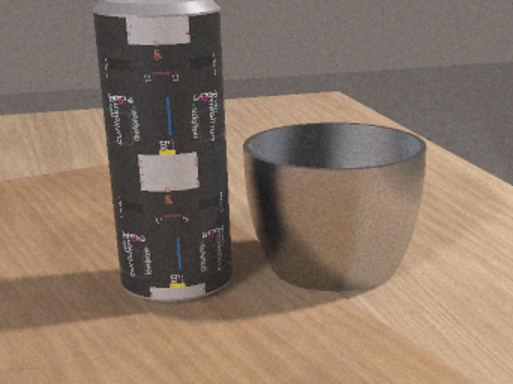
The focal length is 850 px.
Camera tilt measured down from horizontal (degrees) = 18
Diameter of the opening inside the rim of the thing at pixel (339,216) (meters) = 0.083
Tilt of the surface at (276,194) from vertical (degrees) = 2
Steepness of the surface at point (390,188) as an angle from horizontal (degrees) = 88
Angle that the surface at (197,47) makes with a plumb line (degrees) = 0
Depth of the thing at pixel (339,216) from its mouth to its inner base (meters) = 0.061
